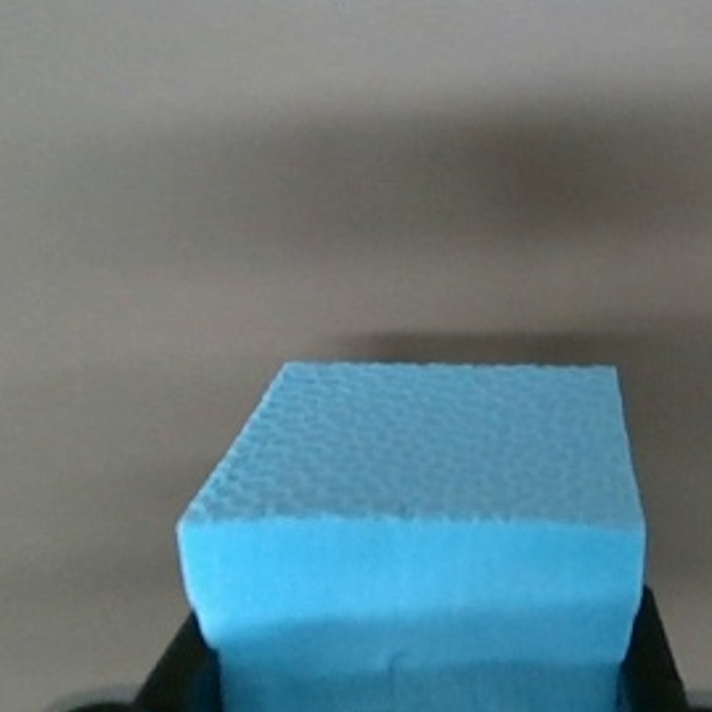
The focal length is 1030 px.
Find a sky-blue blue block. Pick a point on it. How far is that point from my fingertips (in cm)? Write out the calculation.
Where the fingertips would meet: at (428, 634), depth ≈ 16.4 cm
Sky-blue blue block: at (411, 546), depth ≈ 12.5 cm
Forward = object depth − fingertip depth = 12.5 − 16.4 = -3.9 cm
Right of the fingertips ≈ 0.0 cm
Down from the fingertips ≈ -2.6 cm
Total distance = √(forward² + right² + down²) = √((-3.9)² + 0.0² + (-2.6)²) = 4.7 cm
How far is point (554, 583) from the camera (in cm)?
12.6
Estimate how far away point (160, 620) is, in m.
0.234
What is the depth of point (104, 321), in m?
0.214
